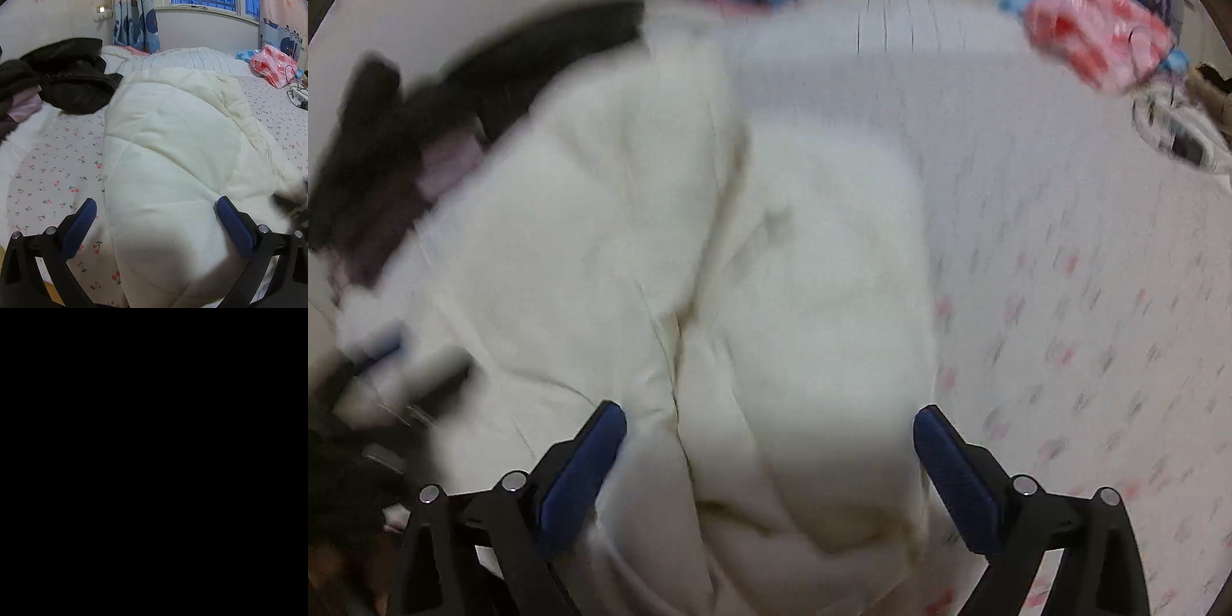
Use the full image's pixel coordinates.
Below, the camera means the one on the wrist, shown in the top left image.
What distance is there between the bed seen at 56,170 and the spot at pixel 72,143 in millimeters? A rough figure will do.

88 millimetres

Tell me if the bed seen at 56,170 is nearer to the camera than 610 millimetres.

Yes

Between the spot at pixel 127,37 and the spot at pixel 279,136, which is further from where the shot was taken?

The spot at pixel 127,37

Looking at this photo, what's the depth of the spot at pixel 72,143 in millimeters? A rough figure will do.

328 millimetres

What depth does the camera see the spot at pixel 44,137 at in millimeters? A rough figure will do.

338 millimetres

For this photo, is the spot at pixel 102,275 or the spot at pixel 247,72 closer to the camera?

The spot at pixel 102,275

